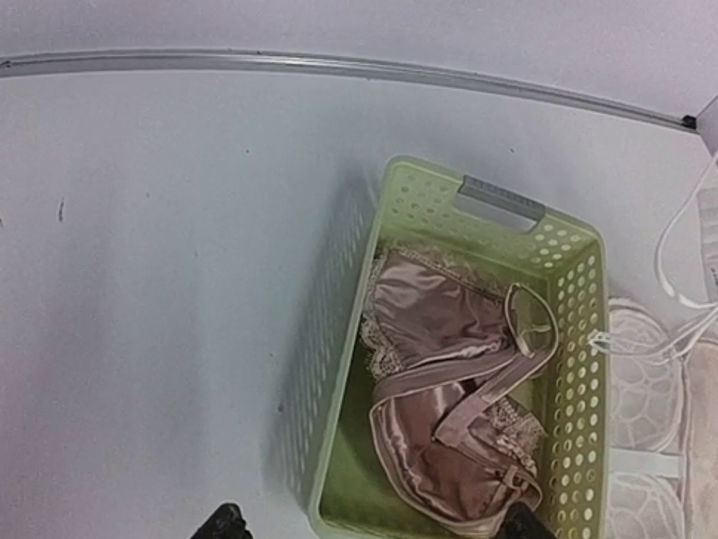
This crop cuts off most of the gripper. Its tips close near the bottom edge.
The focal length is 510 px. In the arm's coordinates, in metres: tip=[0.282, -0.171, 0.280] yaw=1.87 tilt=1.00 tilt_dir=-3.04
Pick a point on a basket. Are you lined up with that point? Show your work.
Basket: pixel (354, 508)
Spot straight below the gripper: (261, 532)
Gap right in the picture ≈ 0.067 m
Gap up in the picture ≈ 0.022 m
Picture right, in the arm's axes = (cos(yaw), sin(yaw)) = (cos(1.87), sin(1.87)) = (-0.295, 0.956)
Picture up, in the arm's axes = (-sin(yaw), cos(yaw)) = (-0.956, -0.295)
Move = gap right × picture right + gap up × picture up = 0.067 × (-0.295, 0.956) + 0.022 × (-0.956, -0.295) = (-0.041, 0.058) m
Target = tip + move = (0.282, -0.171) + (-0.041, 0.058) = (0.241, -0.113) m
Length of the move = √((-0.041)² + 0.058²) = 0.071 m
Lined up (within 0.02 m)? 0.071 ≥ 0.02, so no
